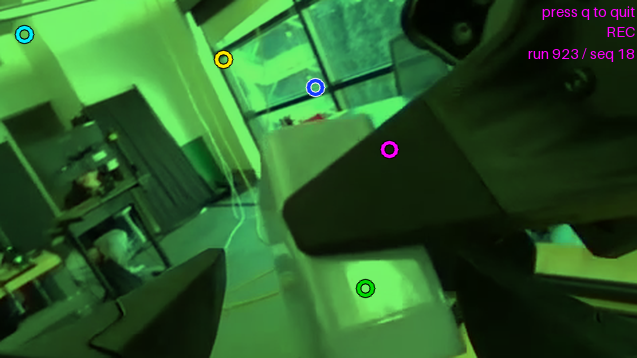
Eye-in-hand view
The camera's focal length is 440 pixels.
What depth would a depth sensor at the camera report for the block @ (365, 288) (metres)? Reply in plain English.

That's 0.09 m.

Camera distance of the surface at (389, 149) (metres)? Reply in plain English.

0.09 m, roughly.

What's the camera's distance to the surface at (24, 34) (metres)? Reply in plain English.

I'd say 4.86 m.

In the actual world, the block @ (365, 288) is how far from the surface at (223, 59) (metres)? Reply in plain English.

Estimated: 5.75 m.

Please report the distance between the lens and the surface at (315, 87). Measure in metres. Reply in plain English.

It's roughly 4.88 m from the lens.

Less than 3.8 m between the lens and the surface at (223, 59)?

no

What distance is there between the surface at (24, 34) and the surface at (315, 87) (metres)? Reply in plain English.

My estimate is 3.41 m.

